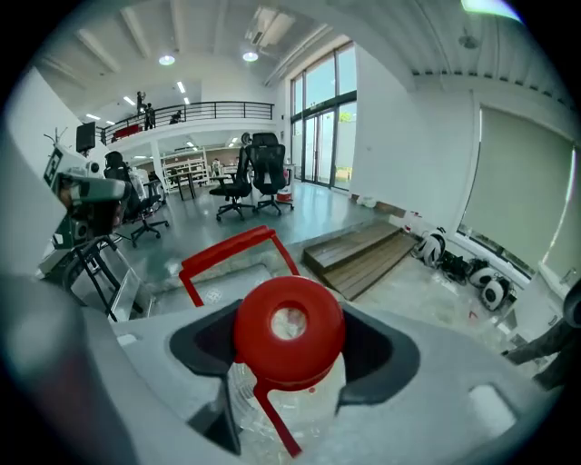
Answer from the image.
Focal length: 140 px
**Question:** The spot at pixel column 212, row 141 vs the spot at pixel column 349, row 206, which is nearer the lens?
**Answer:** The spot at pixel column 349, row 206, it seems.

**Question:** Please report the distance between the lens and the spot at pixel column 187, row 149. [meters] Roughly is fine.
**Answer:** I'd say 4.9 meters.

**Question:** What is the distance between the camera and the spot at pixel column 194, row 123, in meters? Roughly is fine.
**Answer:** Estimated at 3.7 meters.

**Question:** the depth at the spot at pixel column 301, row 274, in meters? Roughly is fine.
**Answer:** About 1.4 meters.

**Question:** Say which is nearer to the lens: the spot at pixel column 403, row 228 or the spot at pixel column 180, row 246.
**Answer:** I'd say the spot at pixel column 180, row 246.

